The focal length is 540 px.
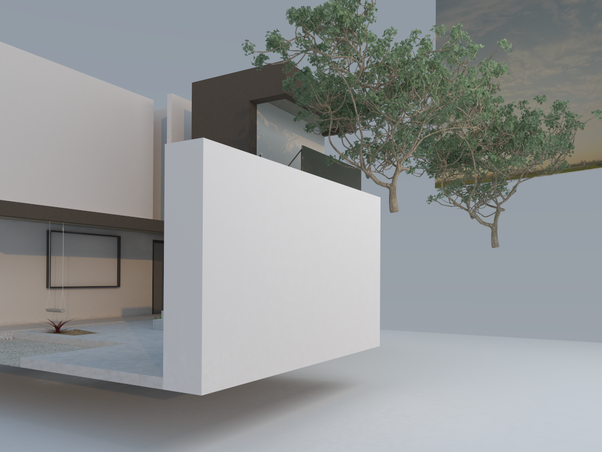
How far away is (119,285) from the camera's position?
1334 cm

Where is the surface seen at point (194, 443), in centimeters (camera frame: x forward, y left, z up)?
(537, 110, -224)

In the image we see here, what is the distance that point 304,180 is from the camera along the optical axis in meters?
6.55

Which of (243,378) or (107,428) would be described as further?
(107,428)

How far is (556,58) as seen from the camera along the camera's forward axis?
19979 millimetres

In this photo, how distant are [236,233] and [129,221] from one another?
674 cm

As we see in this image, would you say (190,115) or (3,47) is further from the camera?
(190,115)

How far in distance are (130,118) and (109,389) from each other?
8226 mm

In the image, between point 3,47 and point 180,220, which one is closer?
point 180,220

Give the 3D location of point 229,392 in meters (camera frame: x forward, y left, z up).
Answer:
(7.83, 1.08, -2.48)

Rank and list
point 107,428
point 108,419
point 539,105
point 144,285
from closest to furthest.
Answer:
1. point 107,428
2. point 108,419
3. point 144,285
4. point 539,105

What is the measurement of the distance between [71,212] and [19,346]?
301 centimetres

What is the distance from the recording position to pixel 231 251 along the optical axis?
5266 millimetres

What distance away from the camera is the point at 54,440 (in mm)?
5448

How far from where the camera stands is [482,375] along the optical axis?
9364 mm

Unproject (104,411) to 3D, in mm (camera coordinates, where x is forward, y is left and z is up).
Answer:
(6638, 2509, -2356)

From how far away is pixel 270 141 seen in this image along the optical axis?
13276 millimetres

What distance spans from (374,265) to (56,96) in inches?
335

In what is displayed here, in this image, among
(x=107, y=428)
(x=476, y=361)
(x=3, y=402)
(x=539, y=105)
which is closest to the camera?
(x=107, y=428)

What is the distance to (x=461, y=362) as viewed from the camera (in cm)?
1070

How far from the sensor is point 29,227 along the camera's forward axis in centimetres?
1152

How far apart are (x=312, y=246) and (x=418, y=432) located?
2.50 meters

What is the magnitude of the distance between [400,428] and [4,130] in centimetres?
991
